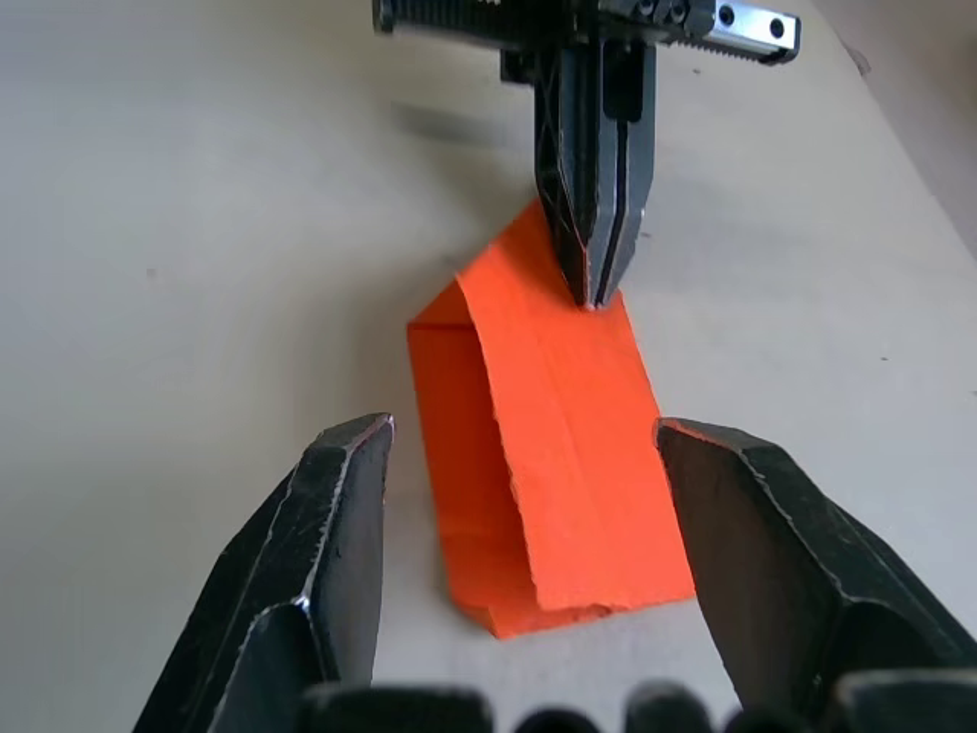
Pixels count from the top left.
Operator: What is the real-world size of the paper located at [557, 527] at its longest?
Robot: 10.5 centimetres.
